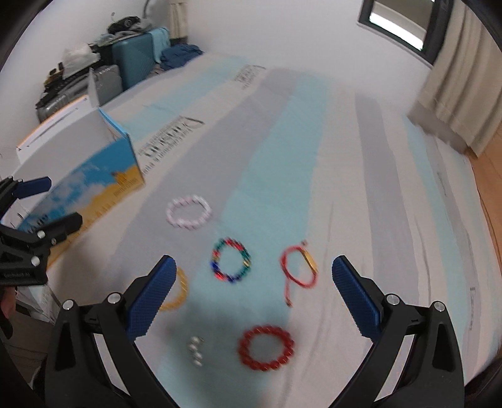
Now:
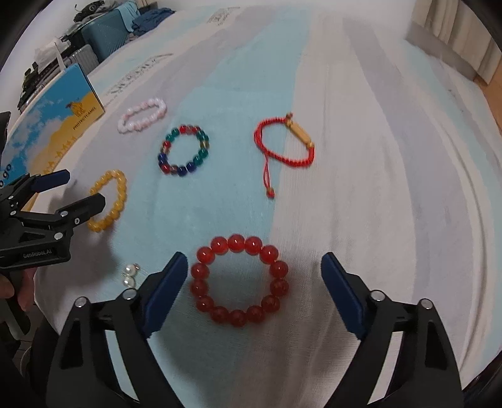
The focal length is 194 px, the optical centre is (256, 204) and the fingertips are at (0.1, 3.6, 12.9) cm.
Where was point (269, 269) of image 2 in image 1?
[284, 343]
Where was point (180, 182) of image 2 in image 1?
[230, 287]
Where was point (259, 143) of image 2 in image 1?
[283, 266]
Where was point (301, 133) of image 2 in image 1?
[311, 261]
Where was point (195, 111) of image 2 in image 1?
[236, 223]
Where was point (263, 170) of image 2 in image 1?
[285, 287]
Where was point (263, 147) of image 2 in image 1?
[286, 270]
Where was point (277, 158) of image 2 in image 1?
[294, 280]
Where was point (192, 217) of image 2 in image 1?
[240, 312]
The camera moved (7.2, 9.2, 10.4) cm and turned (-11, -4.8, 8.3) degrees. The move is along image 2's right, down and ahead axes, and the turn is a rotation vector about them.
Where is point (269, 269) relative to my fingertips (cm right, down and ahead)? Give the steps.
In image 1: (284, 343)
Lens distortion: too large to triangulate
Depth by eye ~ 14.0 cm
Right of the camera ~ 1.0 cm
Down from the camera ~ 4.9 cm
Offset = (right, down, depth) - fingertips = (1.0, 4.9, 14.0) - (0.1, 3.6, 12.9) = (0.9, 1.3, 1.1) cm
If I closed now, would that point be between the fingertips? maybe
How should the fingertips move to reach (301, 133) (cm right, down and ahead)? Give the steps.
In image 1: (311, 261)
Lens distortion: too large to triangulate
Depth by eye ~ 18.6 cm
Right of the camera ~ 4.7 cm
Down from the camera ~ -7.2 cm
Offset = (right, down, depth) - fingertips = (4.7, -7.2, 18.6) - (0.1, 3.6, 12.9) = (4.6, -10.8, 5.7) cm
If I closed now, would that point be between the fingertips? no
